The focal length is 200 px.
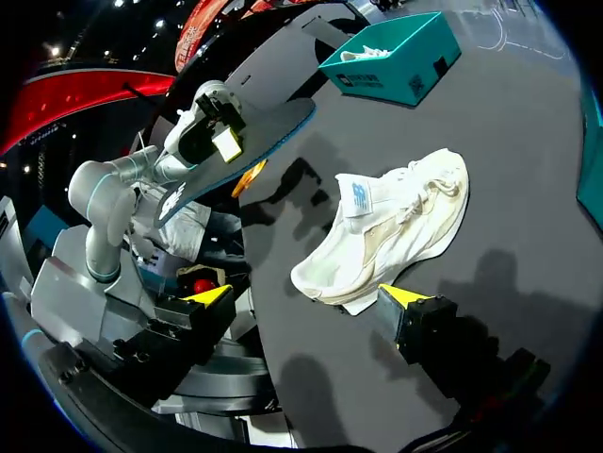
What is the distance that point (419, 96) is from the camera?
13.49 inches

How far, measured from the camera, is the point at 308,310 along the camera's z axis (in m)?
0.344

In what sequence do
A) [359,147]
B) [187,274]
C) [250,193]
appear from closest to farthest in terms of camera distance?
[359,147], [250,193], [187,274]

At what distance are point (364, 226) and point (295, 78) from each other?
259.3 centimetres

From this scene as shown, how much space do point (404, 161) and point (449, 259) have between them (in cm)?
20.0

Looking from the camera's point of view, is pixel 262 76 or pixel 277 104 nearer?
pixel 262 76

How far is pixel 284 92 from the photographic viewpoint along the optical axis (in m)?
2.166

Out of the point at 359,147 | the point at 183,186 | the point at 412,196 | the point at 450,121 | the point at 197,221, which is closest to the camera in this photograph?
the point at 412,196

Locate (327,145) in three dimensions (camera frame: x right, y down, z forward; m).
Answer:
(0.061, -0.203, 0.544)

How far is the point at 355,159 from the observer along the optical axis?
1.420 feet

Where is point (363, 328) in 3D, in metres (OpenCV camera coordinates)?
(0.086, 0.166, 0.256)

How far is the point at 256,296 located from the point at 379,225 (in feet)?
1.285

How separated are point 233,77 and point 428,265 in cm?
257.4

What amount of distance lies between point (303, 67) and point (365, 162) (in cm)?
240.9

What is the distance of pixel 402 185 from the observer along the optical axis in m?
0.206

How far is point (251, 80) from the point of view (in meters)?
1.936

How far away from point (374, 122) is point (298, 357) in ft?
1.795

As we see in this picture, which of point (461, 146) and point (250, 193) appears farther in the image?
point (250, 193)

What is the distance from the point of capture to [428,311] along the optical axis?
0.062 m

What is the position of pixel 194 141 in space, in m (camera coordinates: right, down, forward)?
(-0.171, -0.117, 0.258)

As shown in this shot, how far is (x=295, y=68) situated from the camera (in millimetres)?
2000

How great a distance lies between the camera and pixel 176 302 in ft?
0.225
